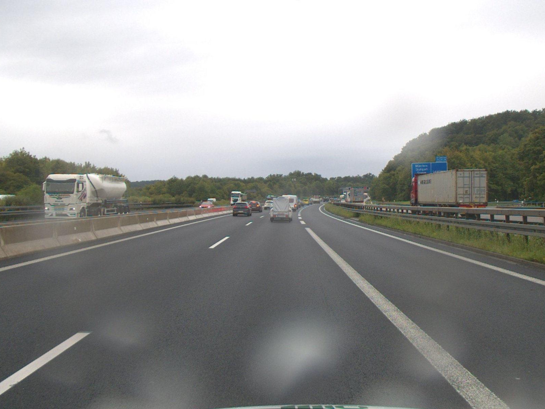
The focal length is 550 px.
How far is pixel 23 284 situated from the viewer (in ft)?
34.3

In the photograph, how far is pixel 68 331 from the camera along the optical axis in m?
6.59

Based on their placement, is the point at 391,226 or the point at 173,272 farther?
the point at 391,226

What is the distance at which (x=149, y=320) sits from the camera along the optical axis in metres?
7.26

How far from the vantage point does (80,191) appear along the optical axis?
43781 millimetres

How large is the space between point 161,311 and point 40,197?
5015 centimetres

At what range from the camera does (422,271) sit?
12449 millimetres

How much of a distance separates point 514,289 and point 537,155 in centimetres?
5684

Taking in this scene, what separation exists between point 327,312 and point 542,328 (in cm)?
273

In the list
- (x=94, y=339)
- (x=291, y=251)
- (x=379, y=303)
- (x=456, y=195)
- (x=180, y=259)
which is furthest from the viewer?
(x=456, y=195)

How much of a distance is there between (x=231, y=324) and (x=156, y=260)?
26.7 feet

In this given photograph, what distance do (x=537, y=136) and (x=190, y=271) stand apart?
5795cm

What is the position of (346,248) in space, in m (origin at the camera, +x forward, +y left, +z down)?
(18.43, -2.49, 1.43)

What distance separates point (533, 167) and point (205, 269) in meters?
54.6

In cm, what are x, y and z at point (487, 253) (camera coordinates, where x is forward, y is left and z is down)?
(1722, -685, 149)

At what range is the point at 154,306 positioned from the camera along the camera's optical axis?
812 centimetres

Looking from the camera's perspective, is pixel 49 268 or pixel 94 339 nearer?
pixel 94 339

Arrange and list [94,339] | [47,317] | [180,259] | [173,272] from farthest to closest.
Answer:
[180,259] → [173,272] → [47,317] → [94,339]

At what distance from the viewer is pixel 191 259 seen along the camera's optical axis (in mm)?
15107

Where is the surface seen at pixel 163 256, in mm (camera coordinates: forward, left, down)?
(15640, 3072, 1405)

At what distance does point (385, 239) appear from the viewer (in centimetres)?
2346

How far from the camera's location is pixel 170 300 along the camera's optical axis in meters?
8.72

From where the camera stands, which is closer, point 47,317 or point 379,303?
point 47,317
